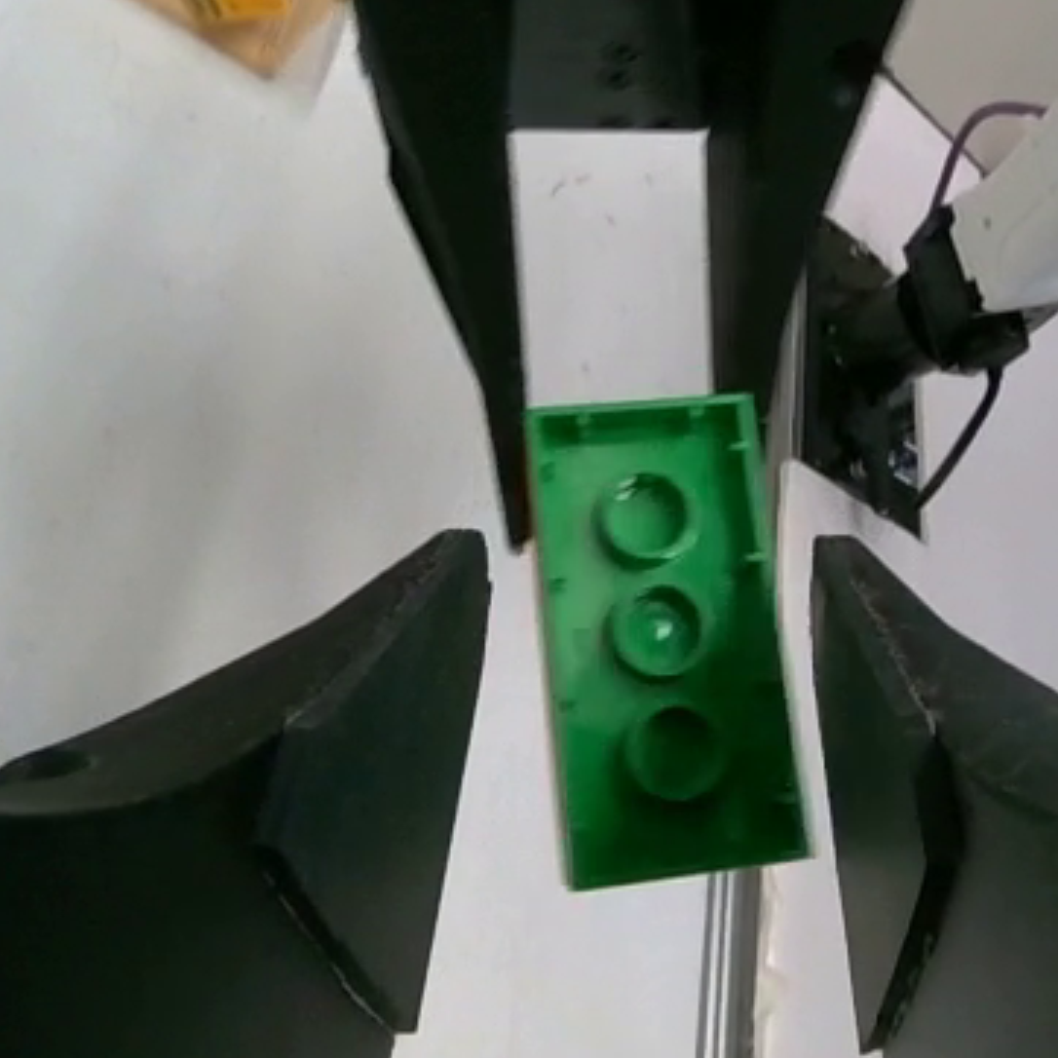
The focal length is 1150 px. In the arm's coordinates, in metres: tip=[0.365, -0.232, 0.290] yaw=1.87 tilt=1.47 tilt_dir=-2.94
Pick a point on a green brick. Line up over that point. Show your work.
Green brick: at (664, 673)
Spot straight below the gripper: (578, 589)
Offset right in the picture ≈ 0.010 m
Offset up in the picture ≈ -0.011 m
Picture right, in the arm's axes = (cos(yaw), sin(yaw)) = (cos(1.87), sin(1.87)) = (-0.295, 0.956)
Picture up, in the arm's axes = (-sin(yaw), cos(yaw)) = (-0.956, -0.295)
Move = offset right × picture right + offset up × picture up = 0.010 × (-0.295, 0.956) + (-0.011) × (-0.956, -0.295) = (0.008, 0.013) m
New position = tip + move = (0.365, -0.232) + (0.008, 0.013) = (0.373, -0.219) m
Length of the move = √(0.008² + 0.013²) = 0.015 m
Lined up before the move (within 0.02 m)? 0.015 < 0.02, so yes
